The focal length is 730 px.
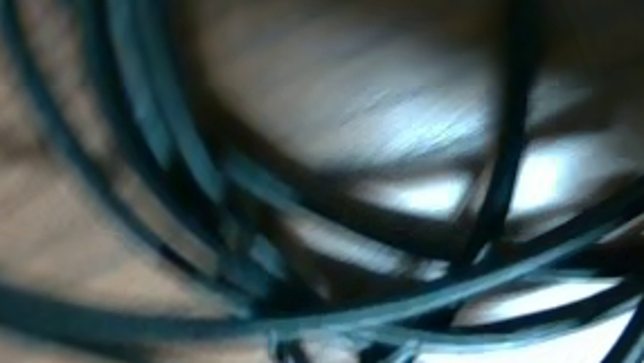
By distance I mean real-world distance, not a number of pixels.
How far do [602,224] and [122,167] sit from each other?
0.082 m

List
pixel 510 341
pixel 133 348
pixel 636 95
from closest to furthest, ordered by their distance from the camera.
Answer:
pixel 636 95
pixel 510 341
pixel 133 348

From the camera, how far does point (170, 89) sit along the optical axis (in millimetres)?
121

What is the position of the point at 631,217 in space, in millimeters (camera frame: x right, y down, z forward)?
(50, 6, 113)

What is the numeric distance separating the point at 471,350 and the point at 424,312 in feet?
0.038

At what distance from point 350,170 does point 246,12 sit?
0.030m

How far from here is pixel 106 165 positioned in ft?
0.432

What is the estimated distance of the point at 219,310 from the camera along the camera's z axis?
0.459ft

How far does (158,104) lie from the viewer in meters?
0.122

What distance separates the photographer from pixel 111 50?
0.398ft

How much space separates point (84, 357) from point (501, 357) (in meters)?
0.083

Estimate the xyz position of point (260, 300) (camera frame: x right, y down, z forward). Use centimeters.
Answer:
(-1.1, 2.2, 13.7)

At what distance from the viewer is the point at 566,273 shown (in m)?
0.121

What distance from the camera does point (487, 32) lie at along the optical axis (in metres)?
0.107

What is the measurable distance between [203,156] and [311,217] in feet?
0.068

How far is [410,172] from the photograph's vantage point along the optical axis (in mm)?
119

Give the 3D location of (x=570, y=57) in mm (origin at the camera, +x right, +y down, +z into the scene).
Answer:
(37, -18, 106)

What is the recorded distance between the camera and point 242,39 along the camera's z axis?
11.6 centimetres

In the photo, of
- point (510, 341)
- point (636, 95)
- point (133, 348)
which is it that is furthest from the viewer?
point (133, 348)

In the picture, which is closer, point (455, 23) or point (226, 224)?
point (455, 23)

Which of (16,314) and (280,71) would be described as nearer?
(280,71)

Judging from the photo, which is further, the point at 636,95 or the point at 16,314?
the point at 16,314
